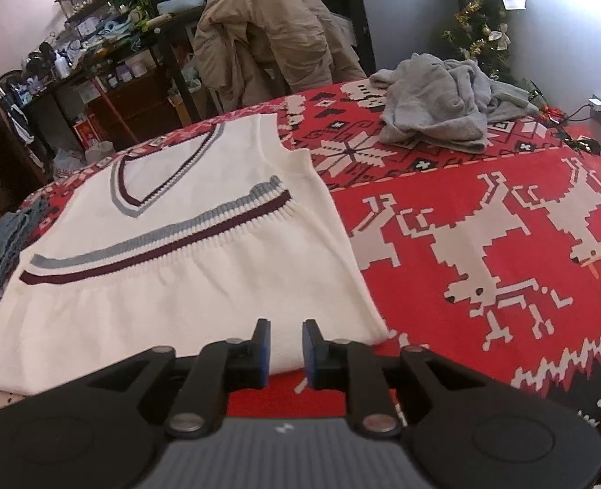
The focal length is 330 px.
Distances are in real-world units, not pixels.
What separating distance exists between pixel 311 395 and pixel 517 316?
0.14 m

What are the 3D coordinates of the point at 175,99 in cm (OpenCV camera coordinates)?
(-65.6, -77.1, 153.8)

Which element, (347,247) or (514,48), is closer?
(347,247)

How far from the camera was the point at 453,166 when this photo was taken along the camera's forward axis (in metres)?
0.28

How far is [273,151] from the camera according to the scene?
359mm

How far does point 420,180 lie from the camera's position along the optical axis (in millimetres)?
280

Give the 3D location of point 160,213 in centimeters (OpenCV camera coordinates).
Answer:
(-15.2, -3.4, 33.4)

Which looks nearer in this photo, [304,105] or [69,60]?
[304,105]

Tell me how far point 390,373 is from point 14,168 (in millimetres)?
2500

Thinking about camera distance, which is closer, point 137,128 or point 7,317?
point 7,317

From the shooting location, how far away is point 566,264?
17.9 cm

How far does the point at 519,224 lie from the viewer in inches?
8.48

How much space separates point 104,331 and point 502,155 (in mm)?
400

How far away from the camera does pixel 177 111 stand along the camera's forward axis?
1603 mm

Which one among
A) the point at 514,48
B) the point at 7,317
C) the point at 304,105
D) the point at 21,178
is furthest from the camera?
the point at 21,178

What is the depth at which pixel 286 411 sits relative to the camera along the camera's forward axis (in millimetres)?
167

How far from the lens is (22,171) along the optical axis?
5.137 ft

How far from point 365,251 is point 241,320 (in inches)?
3.94

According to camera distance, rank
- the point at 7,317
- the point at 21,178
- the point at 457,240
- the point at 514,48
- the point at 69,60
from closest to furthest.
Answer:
the point at 457,240 → the point at 7,317 → the point at 514,48 → the point at 69,60 → the point at 21,178

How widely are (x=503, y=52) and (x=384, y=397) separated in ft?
4.86

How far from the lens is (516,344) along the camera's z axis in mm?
157

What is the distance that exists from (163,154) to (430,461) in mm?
507

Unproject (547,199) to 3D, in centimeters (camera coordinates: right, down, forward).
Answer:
(21.5, -3.9, 22.4)
